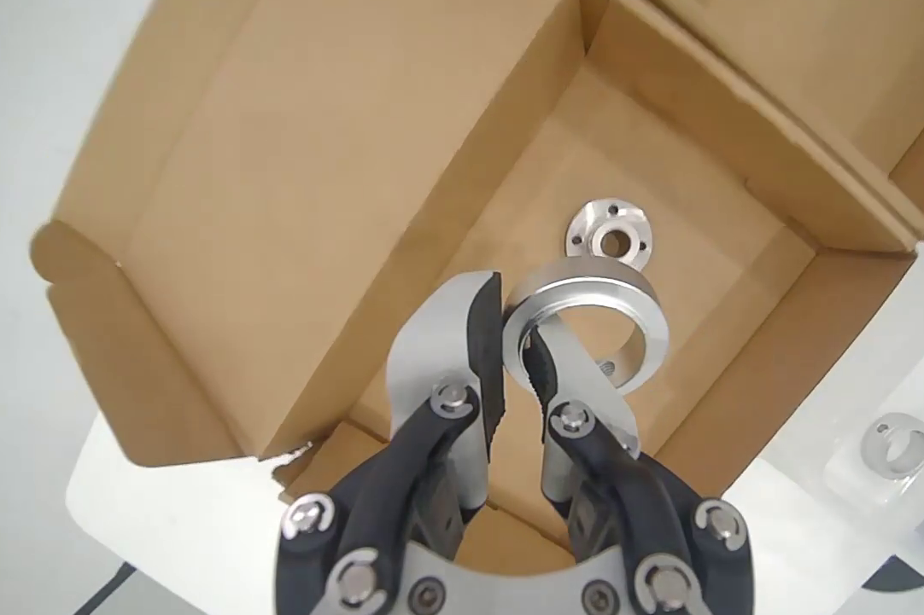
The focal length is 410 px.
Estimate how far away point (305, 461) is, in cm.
25.3
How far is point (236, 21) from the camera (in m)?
0.264
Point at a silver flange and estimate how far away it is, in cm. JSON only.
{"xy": [608, 228], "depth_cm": 24.6}
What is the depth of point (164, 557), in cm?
31.9
